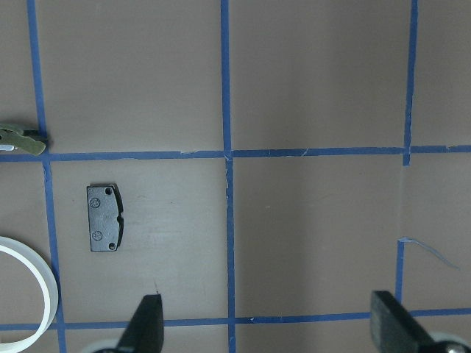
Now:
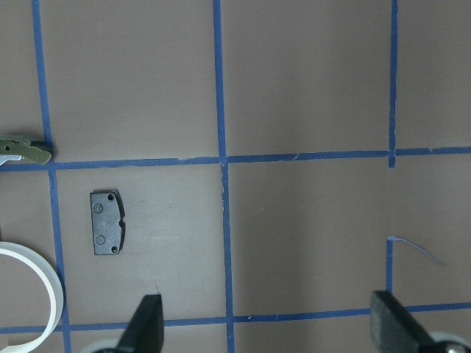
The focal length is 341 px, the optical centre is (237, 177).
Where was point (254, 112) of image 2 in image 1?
[262, 104]
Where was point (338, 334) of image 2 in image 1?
[344, 338]
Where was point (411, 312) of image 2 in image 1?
[420, 316]
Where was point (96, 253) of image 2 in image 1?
[92, 249]
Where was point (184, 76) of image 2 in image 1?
[188, 64]
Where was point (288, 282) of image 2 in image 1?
[293, 283]
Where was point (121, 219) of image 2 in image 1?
[119, 214]
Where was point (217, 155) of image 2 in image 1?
[222, 149]
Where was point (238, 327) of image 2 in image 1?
[239, 329]
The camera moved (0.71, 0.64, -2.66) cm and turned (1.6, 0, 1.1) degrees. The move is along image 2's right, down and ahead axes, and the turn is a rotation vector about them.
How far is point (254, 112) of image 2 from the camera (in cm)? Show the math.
Match in image 1: (262, 104)
Lens distortion: small
With the camera's turn undone = (262, 104) rotated by (-1.6, 0, -1.1) degrees = (261, 113)
Parallax in x = 261 − 254 = 7 px, too small to triangulate
Depth ≈ 47.8 cm
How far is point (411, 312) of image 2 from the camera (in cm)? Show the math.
Match in image 1: (420, 316)
Lens distortion: small
With the camera's turn undone = (420, 316) rotated by (-1.6, 0, -1.1) degrees = (425, 324)
Parallax in x = 425 − 411 = 14 px
Pixels from centre = 425 − 237 = 188 px
Depth = (focal length × move right − pixels from centre × move ahead) / parallax = (341 × 0.71 − 188 × (-2.66)) / 14 = (242.11 − (-500.08)) / 14 = 742.19 / 14 = 53.0 cm
